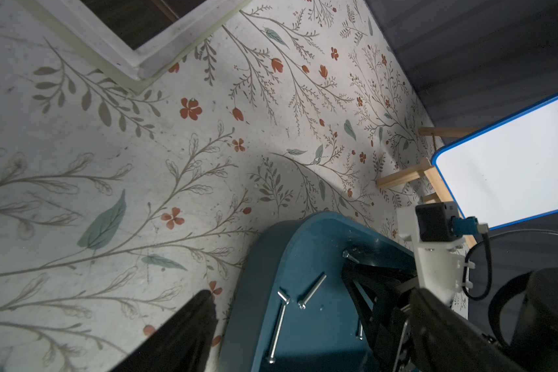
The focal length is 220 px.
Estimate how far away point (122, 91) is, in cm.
14.4
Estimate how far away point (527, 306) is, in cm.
14.0
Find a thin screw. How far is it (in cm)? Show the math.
Pixel: (314, 289)
Opposite edges: (300, 308), (322, 274)
Size in pixels = √((322 − 300)² + (308 − 274)²) = 40 px
Real size ≈ 4.0 cm
Depth = focal length × real size / size in pixels = 220 × 4.0 / 40 = 22.0 cm
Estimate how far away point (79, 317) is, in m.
0.124
